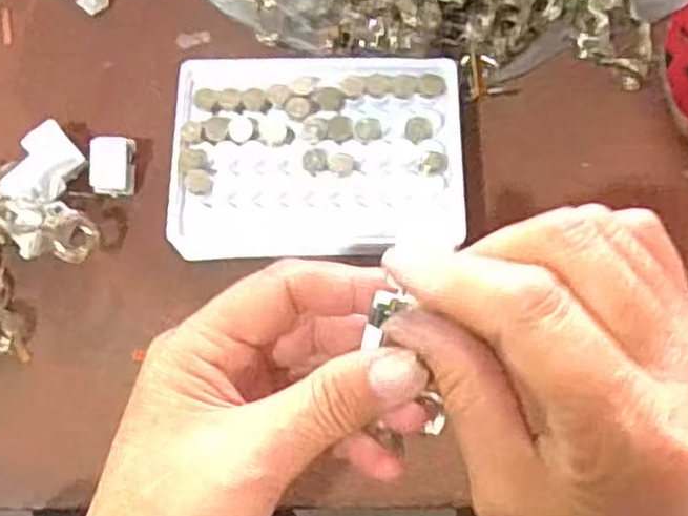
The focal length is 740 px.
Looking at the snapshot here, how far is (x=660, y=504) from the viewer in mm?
172

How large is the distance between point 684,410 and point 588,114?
241 millimetres

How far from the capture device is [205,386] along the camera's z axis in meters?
0.231

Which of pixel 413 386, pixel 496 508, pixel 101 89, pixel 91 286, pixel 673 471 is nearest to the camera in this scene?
pixel 673 471

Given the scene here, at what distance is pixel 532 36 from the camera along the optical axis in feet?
1.261

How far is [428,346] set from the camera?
0.218 meters

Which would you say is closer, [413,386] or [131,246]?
[413,386]

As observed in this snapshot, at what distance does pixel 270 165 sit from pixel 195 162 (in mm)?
34

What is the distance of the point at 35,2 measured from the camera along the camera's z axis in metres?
0.408

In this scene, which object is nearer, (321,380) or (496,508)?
(496,508)

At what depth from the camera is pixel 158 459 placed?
0.719 feet

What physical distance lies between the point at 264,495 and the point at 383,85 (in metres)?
0.208

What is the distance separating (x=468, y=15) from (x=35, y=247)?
9.10 inches

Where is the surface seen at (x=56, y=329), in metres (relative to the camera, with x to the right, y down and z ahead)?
(-0.137, 0.034, 0.343)

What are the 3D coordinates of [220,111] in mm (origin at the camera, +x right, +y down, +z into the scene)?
(-58, -67, 345)

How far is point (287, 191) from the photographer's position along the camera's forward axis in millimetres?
337

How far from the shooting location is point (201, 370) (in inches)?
9.11

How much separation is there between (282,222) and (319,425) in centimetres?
13.1

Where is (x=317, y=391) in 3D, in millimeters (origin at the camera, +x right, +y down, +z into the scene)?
(-8, 42, 226)

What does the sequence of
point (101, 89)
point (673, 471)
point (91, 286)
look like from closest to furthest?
point (673, 471) → point (91, 286) → point (101, 89)

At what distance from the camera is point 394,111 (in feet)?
1.145

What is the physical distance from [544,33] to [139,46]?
21.3 cm
